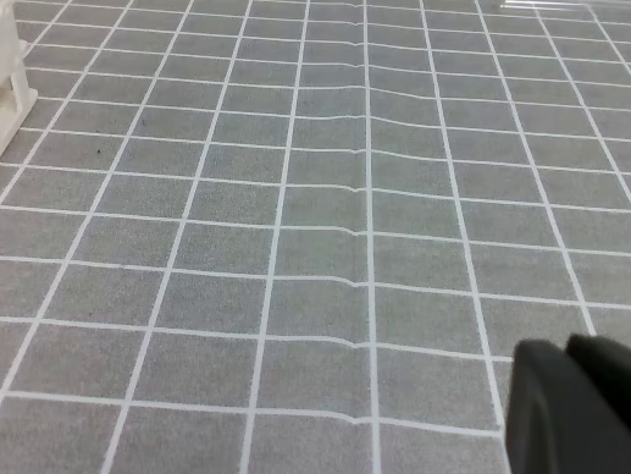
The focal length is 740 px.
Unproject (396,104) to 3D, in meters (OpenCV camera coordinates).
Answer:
(0.052, -0.086, 0.483)

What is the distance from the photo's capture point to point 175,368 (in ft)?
0.962

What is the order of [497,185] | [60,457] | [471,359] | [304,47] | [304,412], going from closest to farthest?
[60,457] → [304,412] → [471,359] → [497,185] → [304,47]

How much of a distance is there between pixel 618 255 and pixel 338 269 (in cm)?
13.9

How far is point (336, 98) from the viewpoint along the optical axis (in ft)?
1.588

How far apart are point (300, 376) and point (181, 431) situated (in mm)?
52

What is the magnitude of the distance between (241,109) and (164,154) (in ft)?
0.227

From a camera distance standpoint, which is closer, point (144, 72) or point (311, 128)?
point (311, 128)

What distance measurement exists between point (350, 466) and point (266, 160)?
0.668ft

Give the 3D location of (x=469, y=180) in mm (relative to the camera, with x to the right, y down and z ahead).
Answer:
(85, -32, 417)

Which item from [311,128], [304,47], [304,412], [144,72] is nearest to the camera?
[304,412]

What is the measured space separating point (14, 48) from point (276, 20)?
0.741 ft

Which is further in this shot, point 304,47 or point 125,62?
point 304,47

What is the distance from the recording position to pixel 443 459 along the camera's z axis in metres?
0.269

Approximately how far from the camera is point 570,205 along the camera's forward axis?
0.404 metres

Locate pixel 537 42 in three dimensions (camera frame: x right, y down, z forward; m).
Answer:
(0.168, -0.148, 0.576)

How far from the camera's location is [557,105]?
494 millimetres

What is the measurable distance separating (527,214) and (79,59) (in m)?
0.315

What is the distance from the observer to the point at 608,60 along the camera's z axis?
559 millimetres

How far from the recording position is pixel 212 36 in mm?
550

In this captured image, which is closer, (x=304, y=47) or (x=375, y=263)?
(x=375, y=263)

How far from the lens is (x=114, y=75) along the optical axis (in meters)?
0.491

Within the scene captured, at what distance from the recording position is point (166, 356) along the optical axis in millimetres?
298
